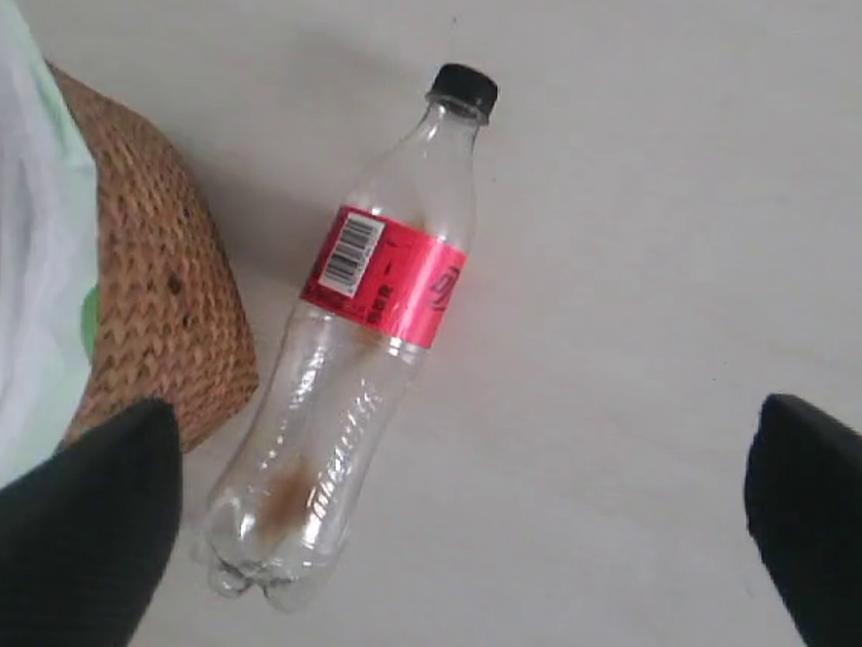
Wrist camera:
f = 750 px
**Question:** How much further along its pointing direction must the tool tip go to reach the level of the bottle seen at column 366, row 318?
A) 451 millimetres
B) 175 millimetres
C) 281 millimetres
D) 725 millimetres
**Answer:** B

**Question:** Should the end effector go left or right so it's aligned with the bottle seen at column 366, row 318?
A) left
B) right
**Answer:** A

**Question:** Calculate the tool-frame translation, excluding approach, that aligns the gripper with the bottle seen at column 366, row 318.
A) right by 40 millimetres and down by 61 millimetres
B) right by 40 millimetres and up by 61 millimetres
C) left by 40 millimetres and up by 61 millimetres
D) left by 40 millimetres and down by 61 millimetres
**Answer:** D

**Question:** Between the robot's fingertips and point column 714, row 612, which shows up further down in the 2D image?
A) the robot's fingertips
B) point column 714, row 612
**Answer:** B

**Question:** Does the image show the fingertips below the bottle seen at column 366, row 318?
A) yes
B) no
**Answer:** A

